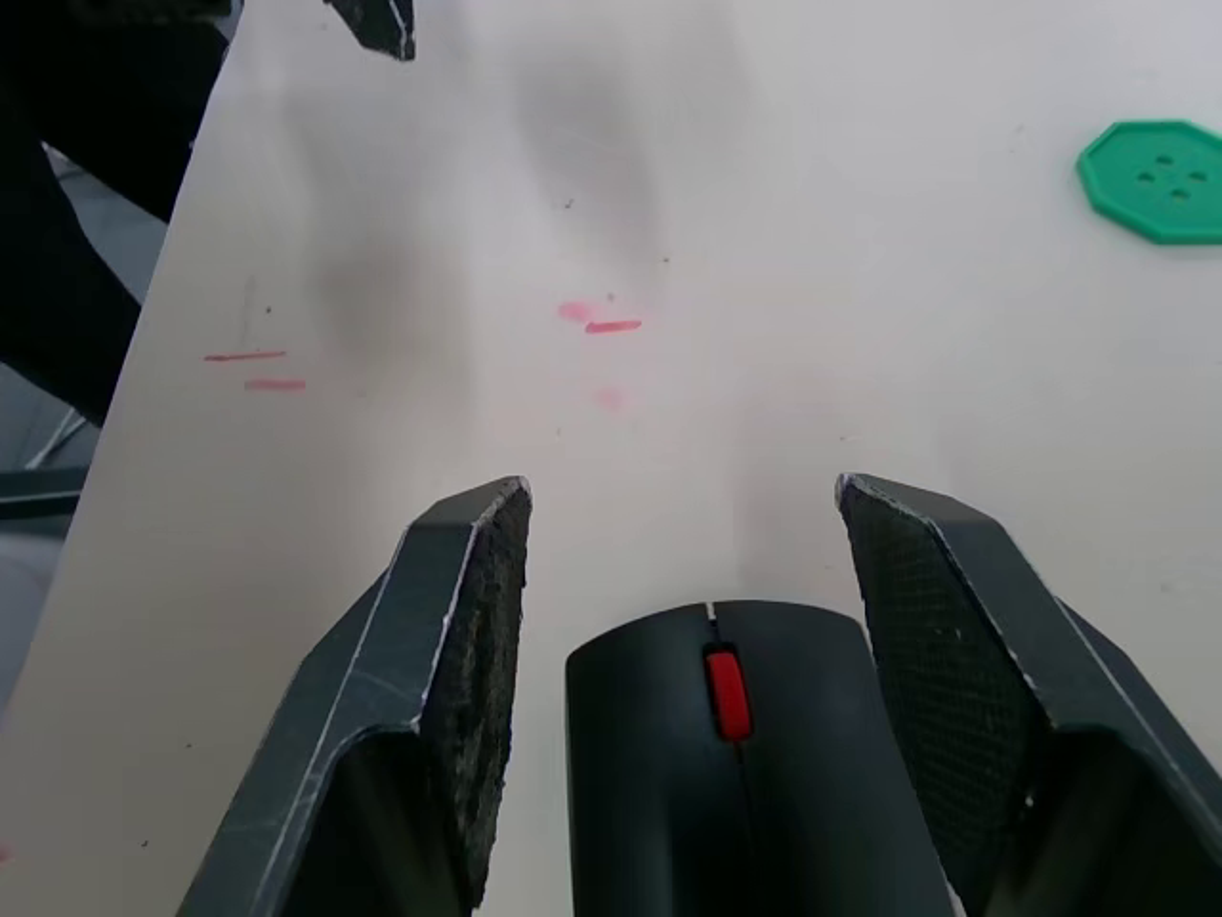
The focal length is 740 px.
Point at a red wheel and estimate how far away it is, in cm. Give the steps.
Location: (724, 694)
Edge pixels: (719, 648), (738, 741)
Size in pixels = √((738 − 719)² + (741 − 648)²) = 95 px
Physical size ≈ 1.6 cm
Distance from the camera = focal length × physical size / size in pixels = 740 × 1.6 / 95 = 12.5 cm
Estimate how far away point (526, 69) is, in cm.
25.2
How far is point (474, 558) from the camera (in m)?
0.07
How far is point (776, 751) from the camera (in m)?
0.12
